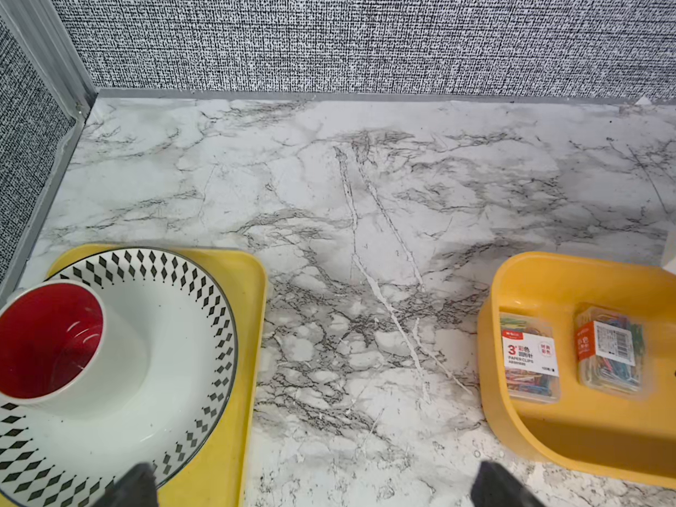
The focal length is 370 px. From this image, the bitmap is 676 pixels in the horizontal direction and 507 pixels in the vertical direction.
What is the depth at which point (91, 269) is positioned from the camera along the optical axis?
314 mm

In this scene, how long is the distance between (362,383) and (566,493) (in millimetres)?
174

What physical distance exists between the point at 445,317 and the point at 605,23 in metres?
0.44

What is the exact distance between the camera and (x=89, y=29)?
1.483 feet

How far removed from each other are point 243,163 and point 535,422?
1.248ft

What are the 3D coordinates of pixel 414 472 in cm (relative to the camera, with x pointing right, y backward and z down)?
(6.0, -29.2, 16.4)

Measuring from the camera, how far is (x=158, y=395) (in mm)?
290

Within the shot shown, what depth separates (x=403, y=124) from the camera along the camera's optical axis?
1.595 feet

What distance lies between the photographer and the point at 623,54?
544 mm

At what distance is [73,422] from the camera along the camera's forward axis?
267mm

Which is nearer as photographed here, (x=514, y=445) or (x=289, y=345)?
(x=514, y=445)

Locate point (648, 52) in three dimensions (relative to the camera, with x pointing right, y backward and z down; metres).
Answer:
(0.416, -0.546, -0.254)

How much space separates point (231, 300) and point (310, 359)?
0.09 meters

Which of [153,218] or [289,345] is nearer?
[289,345]

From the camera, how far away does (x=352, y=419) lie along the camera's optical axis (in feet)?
1.01

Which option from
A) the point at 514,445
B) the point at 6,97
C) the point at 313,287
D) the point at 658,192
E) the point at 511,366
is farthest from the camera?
the point at 658,192

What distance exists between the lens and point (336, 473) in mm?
286

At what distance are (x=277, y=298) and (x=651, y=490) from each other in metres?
0.34

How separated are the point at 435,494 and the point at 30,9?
0.62m

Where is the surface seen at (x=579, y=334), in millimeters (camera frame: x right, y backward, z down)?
(219, -353, 70)

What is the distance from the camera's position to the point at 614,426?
12.75 inches

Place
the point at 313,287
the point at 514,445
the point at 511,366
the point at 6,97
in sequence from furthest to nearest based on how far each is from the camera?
1. the point at 6,97
2. the point at 313,287
3. the point at 511,366
4. the point at 514,445

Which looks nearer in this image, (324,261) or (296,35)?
(324,261)
